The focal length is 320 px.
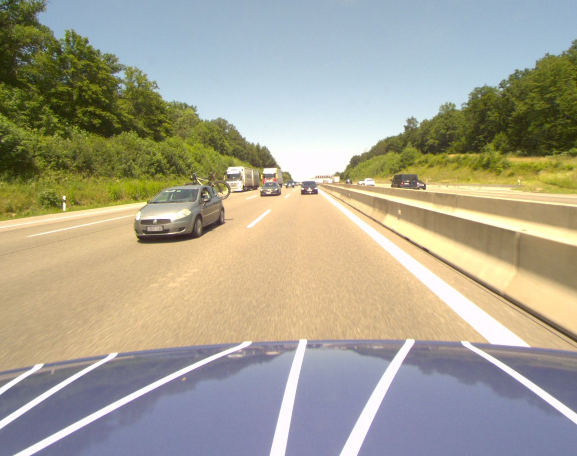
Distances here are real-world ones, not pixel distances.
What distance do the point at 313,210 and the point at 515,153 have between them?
6896cm

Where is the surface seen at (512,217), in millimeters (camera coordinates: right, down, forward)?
(5287, -270, 7244)

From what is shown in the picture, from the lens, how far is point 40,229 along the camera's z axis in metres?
13.8

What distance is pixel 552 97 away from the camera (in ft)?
170

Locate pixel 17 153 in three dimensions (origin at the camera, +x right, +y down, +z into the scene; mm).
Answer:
(-19310, -5454, 23037)

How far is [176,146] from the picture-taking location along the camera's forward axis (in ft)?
191

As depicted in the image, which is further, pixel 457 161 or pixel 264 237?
pixel 457 161

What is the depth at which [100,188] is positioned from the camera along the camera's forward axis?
101ft

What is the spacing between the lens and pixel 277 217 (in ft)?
46.6

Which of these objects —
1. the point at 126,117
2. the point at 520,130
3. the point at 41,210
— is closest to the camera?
the point at 41,210

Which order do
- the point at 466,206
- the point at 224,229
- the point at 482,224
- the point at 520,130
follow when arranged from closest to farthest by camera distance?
the point at 482,224 → the point at 466,206 → the point at 224,229 → the point at 520,130

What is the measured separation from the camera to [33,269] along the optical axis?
698cm

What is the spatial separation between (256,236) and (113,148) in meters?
33.4

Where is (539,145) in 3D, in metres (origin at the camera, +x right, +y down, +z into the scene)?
(57.06, -18.65, 67.10)

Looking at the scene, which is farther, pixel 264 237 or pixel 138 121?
pixel 138 121

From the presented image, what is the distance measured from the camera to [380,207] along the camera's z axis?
1053cm

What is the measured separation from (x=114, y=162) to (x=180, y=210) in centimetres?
3197

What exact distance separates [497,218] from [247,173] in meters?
46.7

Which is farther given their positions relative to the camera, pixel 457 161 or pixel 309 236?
pixel 457 161

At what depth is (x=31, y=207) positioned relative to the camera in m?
22.4

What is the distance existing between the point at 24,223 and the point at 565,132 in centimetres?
7308

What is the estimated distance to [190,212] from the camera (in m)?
8.79

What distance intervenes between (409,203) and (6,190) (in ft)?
83.7
